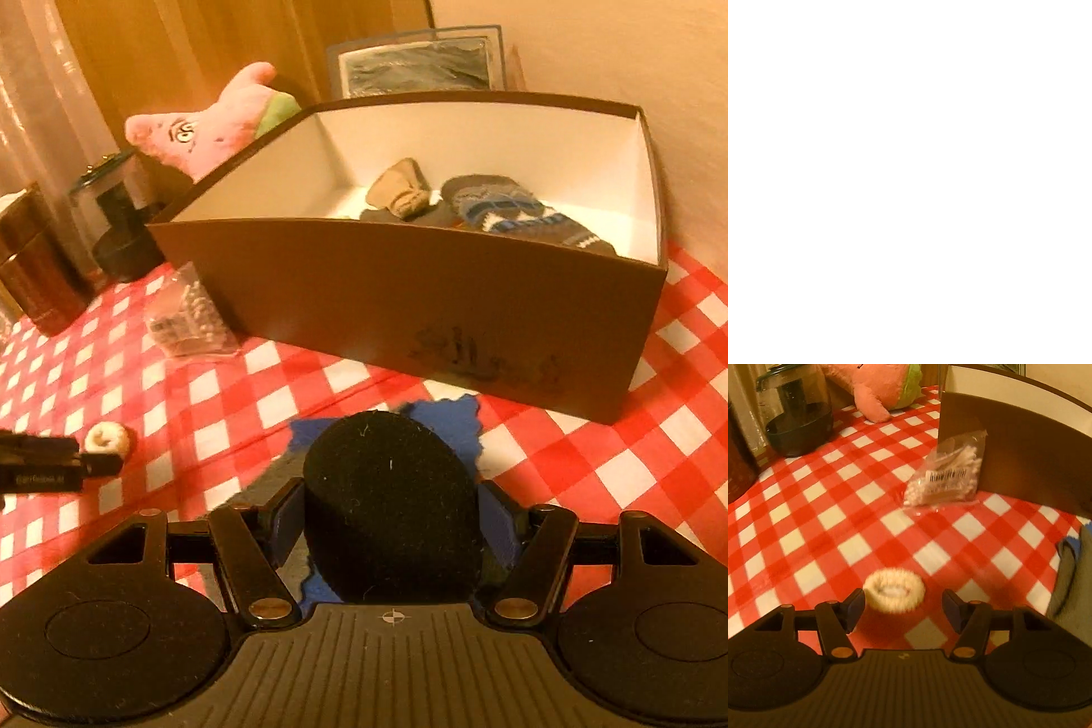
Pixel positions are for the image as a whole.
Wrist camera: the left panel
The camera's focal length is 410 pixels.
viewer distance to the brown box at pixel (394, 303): 22 centimetres
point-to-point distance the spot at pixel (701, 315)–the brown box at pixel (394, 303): 24 centimetres
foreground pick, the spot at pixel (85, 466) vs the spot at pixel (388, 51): The spot at pixel (85, 466)
